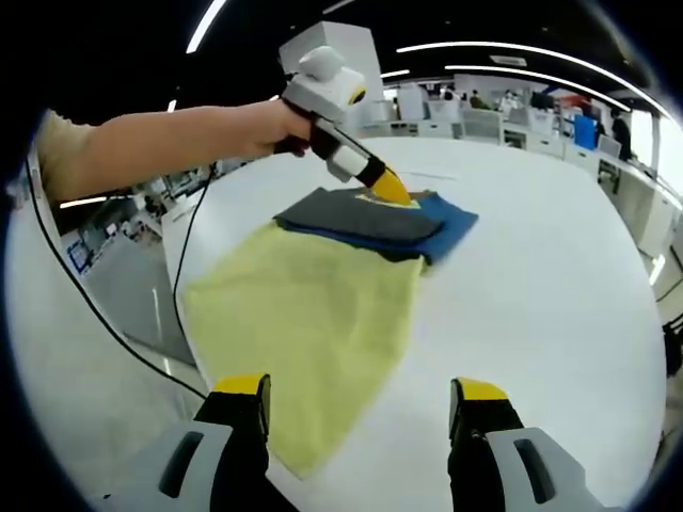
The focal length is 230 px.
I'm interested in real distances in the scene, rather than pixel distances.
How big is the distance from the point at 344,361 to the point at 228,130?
237 millimetres

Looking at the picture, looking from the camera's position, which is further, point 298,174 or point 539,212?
point 298,174

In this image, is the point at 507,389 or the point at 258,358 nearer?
the point at 507,389

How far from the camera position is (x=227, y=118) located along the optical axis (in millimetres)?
155

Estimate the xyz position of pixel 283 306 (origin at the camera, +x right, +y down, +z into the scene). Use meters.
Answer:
(-0.077, 0.037, 0.241)

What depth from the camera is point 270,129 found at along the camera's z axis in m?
0.18

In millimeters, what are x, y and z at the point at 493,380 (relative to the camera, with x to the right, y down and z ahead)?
(105, 80, 131)

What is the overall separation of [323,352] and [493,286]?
0.18 metres

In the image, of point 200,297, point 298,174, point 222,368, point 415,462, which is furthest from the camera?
point 298,174

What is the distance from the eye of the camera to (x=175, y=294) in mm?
326

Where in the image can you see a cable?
[178,271]

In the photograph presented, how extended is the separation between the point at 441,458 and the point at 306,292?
209mm

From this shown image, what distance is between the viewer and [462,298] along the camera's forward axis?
19.9 centimetres

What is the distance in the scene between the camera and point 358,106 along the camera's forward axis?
96.21 inches

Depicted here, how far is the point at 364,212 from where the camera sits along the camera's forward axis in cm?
36.7

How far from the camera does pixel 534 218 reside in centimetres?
27.4

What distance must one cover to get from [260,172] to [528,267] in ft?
4.03

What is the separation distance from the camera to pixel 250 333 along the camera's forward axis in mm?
220
